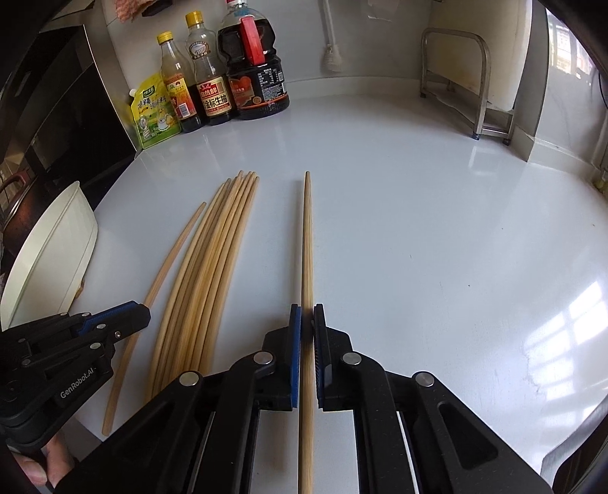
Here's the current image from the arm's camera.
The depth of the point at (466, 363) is 4.1 inches.
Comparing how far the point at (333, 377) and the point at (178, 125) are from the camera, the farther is the point at (178, 125).
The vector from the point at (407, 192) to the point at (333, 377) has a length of 6.9 inches.
